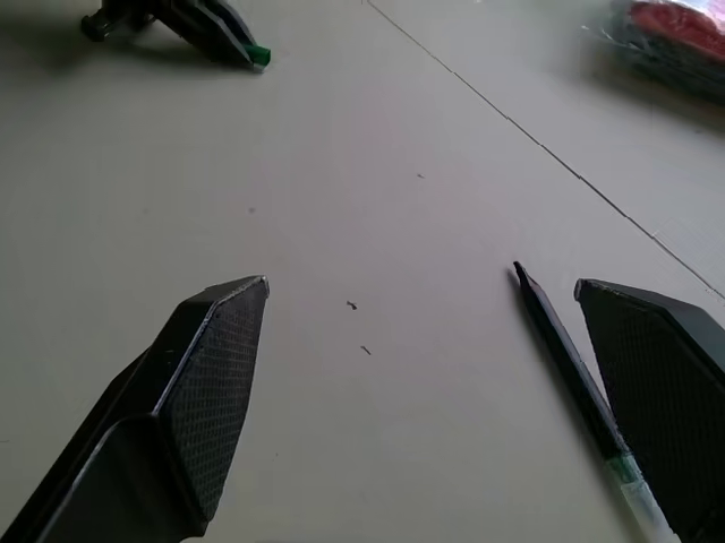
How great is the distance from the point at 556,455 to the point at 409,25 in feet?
1.14

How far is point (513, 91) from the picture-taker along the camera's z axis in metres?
0.34

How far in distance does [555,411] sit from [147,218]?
207 mm

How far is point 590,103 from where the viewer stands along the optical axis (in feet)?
1.11

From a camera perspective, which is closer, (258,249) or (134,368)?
(134,368)

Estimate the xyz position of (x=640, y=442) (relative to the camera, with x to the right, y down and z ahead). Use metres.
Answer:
(0.050, 0.030, 0.077)

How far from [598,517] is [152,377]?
6.72 inches

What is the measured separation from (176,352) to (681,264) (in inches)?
11.18

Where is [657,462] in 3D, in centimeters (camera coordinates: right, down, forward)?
(4.9, 3.1, 7.3)

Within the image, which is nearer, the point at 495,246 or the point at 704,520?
the point at 704,520

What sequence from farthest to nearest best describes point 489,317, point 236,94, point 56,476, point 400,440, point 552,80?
point 552,80 → point 236,94 → point 489,317 → point 400,440 → point 56,476

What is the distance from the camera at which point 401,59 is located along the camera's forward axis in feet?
1.12

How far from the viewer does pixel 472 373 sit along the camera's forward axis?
7.51 inches

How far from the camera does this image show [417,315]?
8.08 inches

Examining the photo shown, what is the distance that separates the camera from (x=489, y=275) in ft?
0.74

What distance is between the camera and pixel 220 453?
7.4 cm

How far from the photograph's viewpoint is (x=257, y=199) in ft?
0.78

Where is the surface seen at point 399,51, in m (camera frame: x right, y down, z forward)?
(0.034, -0.172, 0.348)

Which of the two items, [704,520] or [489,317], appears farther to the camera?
[489,317]

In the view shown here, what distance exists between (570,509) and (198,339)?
15.8 cm

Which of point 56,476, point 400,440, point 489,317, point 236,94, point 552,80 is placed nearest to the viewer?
point 56,476

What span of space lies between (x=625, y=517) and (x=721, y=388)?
0.14m

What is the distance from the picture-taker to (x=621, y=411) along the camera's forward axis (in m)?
0.08
